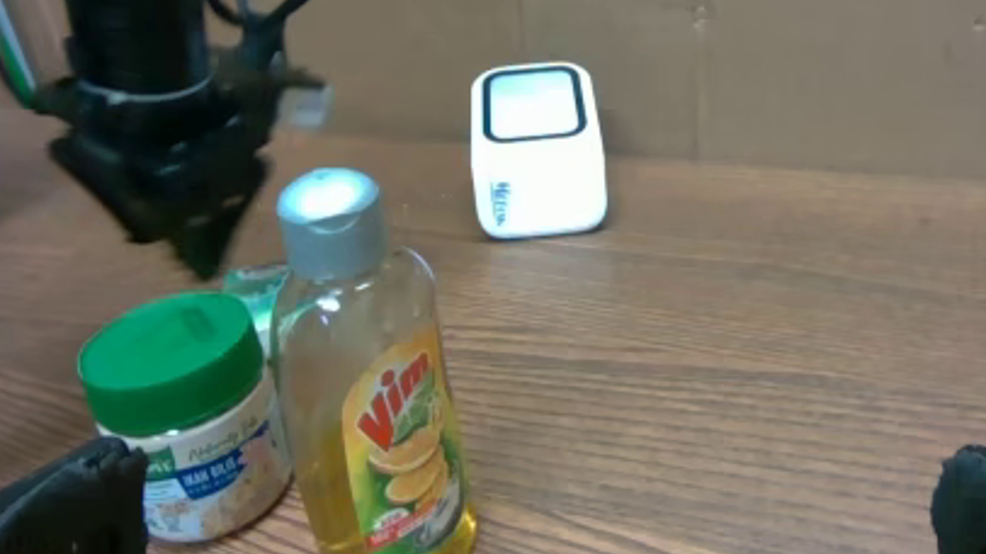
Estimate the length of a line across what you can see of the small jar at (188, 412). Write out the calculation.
Real size ≈ 9.9 cm
Opposite edges: (150, 305), (230, 529)
Size in pixels = sqrt((230 - 150)^2 + (529 - 305)^2) = 238 px
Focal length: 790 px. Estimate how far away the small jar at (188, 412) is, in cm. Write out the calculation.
Distance = focal length * real size / size in pixels = 790 * 9.9 / 238 = 32.9 cm
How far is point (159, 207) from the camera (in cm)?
37.2
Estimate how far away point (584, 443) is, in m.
0.362
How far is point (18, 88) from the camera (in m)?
0.983
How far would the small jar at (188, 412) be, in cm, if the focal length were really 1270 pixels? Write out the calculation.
Distance = focal length * real size / size in pixels = 1270 * 9.9 / 238 = 52.8 cm
